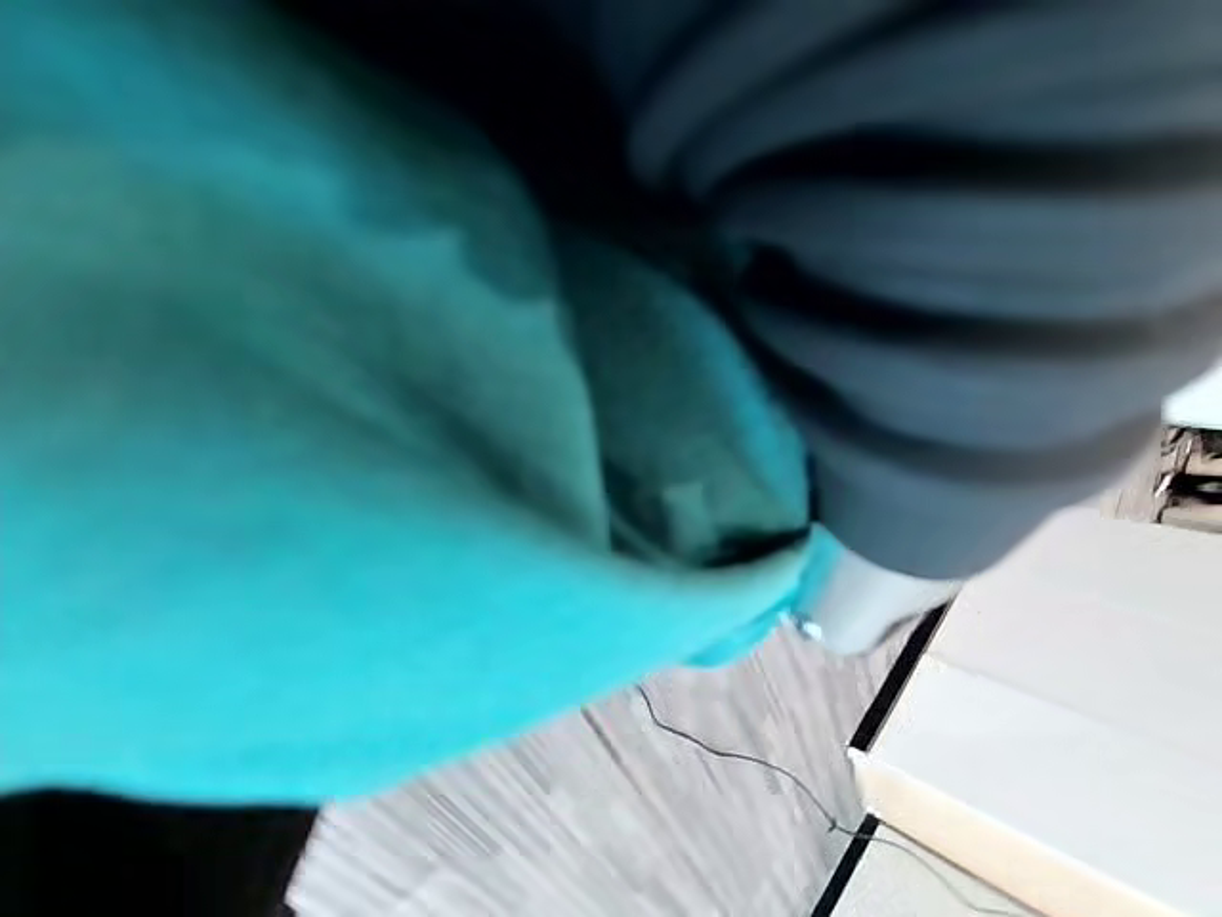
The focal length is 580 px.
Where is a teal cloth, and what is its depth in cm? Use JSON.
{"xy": [384, 469], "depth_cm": 5.6}
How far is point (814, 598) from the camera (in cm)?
11.5
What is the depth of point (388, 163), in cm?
6.0
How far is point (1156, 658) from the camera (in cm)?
136.4
